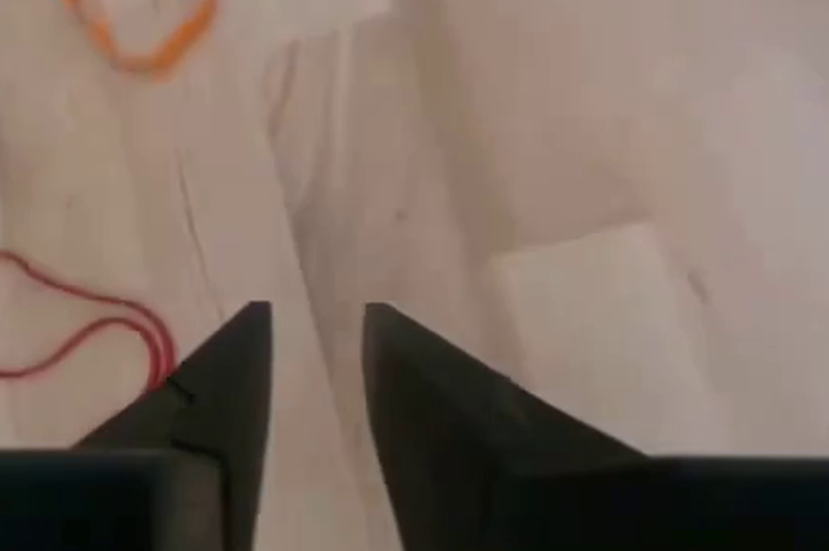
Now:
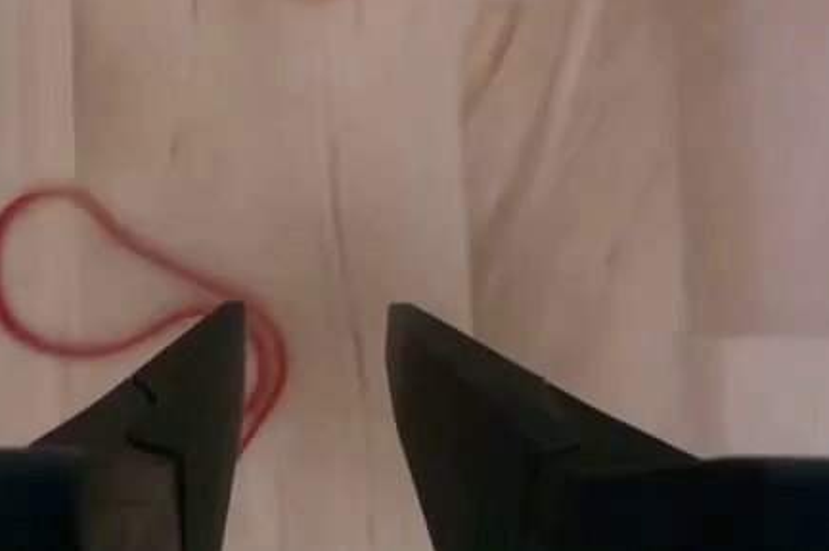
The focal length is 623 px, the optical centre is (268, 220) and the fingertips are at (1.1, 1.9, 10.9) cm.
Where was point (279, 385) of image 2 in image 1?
[168, 362]
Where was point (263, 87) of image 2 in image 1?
[126, 148]
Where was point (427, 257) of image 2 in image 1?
[263, 241]
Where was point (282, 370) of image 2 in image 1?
[169, 348]
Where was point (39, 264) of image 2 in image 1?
out of view
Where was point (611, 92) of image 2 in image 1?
[373, 94]
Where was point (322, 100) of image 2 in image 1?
[170, 150]
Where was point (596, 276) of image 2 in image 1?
[390, 230]
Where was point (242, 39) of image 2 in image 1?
[108, 117]
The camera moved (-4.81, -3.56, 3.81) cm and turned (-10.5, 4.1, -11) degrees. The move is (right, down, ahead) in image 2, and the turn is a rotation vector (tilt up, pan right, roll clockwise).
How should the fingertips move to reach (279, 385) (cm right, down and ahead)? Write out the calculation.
Same point in image 1: (168, 362)
Lens distortion: small
Corrected for the turn = (168, 362) rotated by (10.5, -4.1, 11) degrees = (110, 222)
Shift in x = 110 - 279 = -169 px
Pixels from centre = 110 - 268 = -158 px
Depth = (focal length · move right - pixels from centre · move ahead) / shift = (623 · (-4.81) - (-158) · 3.81) / (-169) = (-2996.63 - (-601.98)) / (-169) = -2394.65 / (-169) = 14.2 cm
Right of the camera = (x - centre x) · depth / focal length = (279 - 268) · 14.2 / 623 = 0.3 cm
Down from the camera = (y - centre y) · depth / focal length = (385 - 220) · 14.2 / 623 = 3.8 cm
Offset = (right, down, depth) - fingertips = (0.3, 3.8, 14.2) - (1.1, 1.9, 10.9) = (-0.8, 1.9, 3.3) cm
Between the fingers? no
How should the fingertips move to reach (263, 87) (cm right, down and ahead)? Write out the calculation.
Same point in image 1: (126, 148)
Lens distortion: small
Corrected for the turn = (126, 148) rotated by (10.5, -4.1, 11) degrees = (100, -6)
Shift in x = 100 - 263 = -163 px
Pixels from centre = 100 - 268 = -168 px
Depth = (focal length · move right - pixels from centre · move ahead) / shift = (623 · (-4.81) - (-168) · 3.81) / (-163) = (-2996.63 - (-640.08)) / (-163) = -2356.55 / (-163) = 14.5 cm
Right of the camera = (x - centre x) · depth / focal length = (263 - 268) · 14.5 / 623 = -0.1 cm
Down from the camera = (y - centre y) · depth / focal length = (87 - 220) · 14.5 / 623 = -3.1 cm
Offset = (right, down, depth) - fingertips = (-0.1, -3.1, 14.5) - (1.1, 1.9, 10.9) = (-1.2, -5.0, 3.6) cm
Between the fingers? no
